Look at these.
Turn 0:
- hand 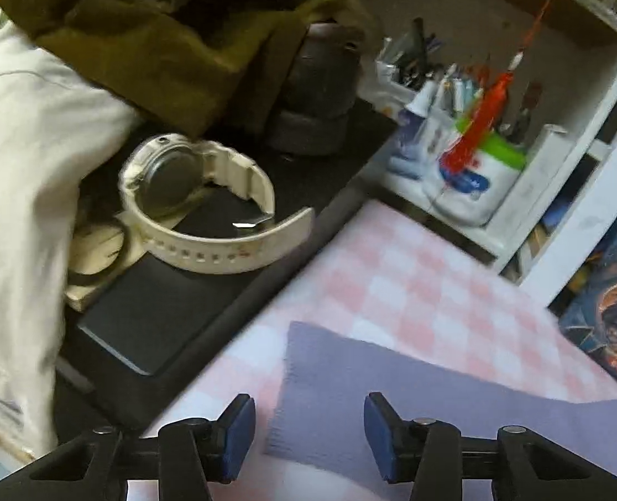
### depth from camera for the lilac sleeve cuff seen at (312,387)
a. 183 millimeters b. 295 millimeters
a.

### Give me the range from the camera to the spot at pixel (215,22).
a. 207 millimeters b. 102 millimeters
a.

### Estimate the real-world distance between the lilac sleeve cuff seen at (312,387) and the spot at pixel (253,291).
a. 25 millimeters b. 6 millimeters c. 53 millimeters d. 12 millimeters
c.

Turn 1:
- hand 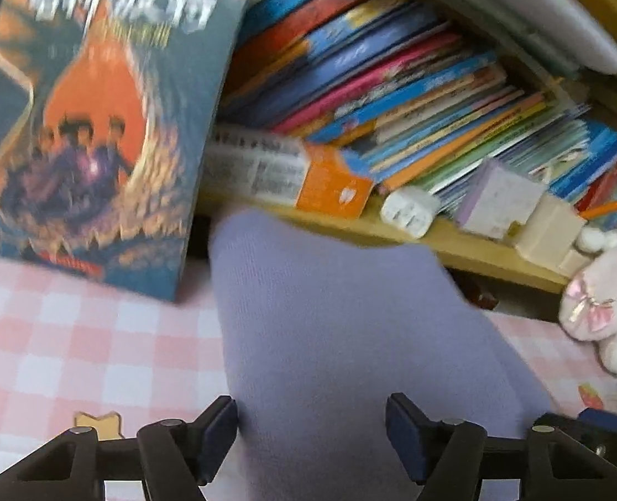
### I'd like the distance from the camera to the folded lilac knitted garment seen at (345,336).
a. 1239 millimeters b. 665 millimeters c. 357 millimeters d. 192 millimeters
d.

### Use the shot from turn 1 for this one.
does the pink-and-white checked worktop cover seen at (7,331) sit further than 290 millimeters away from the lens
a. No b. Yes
a.

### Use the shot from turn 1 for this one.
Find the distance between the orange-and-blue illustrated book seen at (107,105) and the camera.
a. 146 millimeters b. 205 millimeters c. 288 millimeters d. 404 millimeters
b.

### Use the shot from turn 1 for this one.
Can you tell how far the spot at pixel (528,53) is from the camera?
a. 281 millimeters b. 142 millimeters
a.

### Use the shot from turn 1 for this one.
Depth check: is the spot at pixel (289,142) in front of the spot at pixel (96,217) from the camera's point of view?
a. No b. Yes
a.

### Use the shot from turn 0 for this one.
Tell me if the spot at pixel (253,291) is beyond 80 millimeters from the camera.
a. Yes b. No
a.

